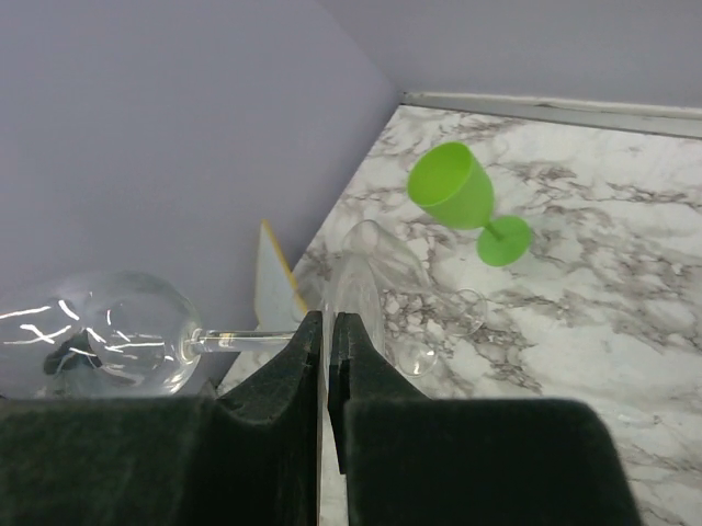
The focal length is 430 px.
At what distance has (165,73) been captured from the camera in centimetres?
68.6

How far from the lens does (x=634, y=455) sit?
1.267ft

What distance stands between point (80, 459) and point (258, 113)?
82.1 cm

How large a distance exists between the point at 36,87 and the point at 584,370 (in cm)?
79.8

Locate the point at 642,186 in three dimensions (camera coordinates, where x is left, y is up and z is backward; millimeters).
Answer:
(-327, 88, -482)

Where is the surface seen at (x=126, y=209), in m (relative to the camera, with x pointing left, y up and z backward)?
(0.383, 0.093, -0.725)

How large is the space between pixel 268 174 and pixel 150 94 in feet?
0.785

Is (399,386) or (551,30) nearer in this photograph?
(399,386)

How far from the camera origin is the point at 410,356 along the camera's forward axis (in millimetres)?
599

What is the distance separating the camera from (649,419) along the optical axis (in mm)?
390

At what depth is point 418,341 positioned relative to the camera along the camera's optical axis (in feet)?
1.971

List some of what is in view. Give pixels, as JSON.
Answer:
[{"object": "clear glass", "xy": [378, 251]}]

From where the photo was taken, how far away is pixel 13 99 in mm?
600

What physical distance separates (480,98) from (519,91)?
82mm

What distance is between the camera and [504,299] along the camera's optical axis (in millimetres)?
539

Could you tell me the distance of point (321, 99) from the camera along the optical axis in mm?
837

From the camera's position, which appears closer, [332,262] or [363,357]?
[363,357]

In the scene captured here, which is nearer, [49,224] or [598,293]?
[598,293]
